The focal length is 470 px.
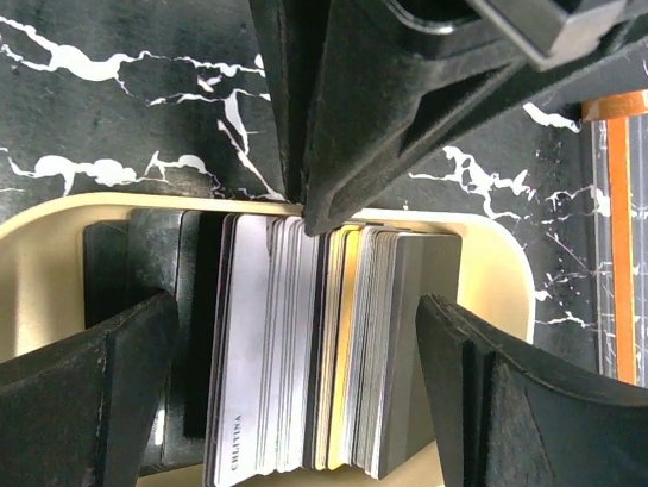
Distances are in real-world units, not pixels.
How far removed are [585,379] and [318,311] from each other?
90 mm

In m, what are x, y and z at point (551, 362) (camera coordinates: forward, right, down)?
(0.087, 0.042, 0.022)

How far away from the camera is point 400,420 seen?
162 mm

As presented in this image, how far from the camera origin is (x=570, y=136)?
0.246 metres

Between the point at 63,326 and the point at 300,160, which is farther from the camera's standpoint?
the point at 63,326

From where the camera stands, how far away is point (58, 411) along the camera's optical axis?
76mm

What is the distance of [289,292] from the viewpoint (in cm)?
14.8

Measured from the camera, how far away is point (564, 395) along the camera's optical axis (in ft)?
0.211

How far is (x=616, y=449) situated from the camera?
0.054 meters

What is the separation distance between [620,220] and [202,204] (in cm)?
21.1

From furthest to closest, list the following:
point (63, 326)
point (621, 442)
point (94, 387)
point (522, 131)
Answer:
point (522, 131) → point (63, 326) → point (94, 387) → point (621, 442)

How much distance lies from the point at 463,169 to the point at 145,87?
13.9 centimetres

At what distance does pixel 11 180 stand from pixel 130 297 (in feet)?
0.166

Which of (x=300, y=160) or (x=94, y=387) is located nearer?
(x=94, y=387)

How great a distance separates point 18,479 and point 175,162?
0.369 feet

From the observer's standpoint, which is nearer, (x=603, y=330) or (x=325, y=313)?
(x=325, y=313)

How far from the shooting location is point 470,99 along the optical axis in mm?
92

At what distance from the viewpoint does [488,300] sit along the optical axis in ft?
0.641

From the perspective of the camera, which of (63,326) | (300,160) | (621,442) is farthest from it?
(63,326)

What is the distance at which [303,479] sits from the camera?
0.535ft

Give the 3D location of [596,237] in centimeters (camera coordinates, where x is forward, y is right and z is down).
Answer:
(26.3, 15.4, -0.3)

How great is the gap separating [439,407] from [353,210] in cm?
5.8

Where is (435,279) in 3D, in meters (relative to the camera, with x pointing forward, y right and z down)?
(0.172, 0.041, 0.013)
